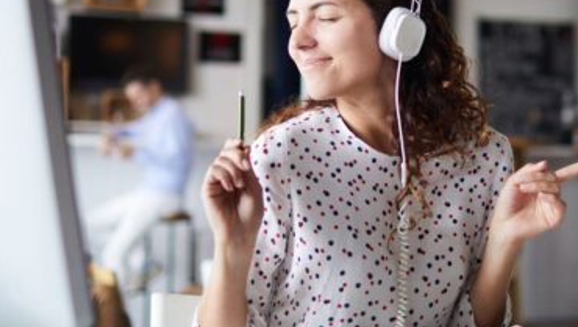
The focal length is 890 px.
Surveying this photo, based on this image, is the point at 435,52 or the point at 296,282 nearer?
the point at 296,282

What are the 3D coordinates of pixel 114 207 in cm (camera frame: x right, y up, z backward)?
(-108, -27, -568)

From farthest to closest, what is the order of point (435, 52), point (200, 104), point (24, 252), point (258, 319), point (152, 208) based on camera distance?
point (200, 104), point (152, 208), point (435, 52), point (258, 319), point (24, 252)

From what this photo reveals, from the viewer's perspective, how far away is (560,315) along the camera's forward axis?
268 inches

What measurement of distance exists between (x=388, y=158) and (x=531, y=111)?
598 centimetres

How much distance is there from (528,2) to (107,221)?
12.6 feet

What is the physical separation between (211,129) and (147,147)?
3.72ft

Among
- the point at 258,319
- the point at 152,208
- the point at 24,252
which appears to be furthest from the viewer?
the point at 152,208

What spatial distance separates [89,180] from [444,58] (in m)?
4.85

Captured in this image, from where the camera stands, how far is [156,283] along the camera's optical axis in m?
6.43

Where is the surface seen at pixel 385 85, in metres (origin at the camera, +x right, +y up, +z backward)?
(0.18, 0.15, -1.65)

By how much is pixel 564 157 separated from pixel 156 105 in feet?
9.66

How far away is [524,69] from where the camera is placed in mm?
7200

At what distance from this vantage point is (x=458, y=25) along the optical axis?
7078 mm

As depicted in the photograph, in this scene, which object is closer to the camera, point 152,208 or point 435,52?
point 435,52

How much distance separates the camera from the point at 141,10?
6.31 m

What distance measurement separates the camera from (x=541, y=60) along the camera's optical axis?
7241mm

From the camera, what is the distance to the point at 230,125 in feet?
21.7

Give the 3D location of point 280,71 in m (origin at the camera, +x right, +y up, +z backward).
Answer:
(-0.06, 0.68, -6.58)

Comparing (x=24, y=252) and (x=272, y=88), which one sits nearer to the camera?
(x=24, y=252)

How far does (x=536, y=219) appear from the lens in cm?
140

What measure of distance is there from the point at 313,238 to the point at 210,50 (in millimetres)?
5259

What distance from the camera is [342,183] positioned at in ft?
4.98
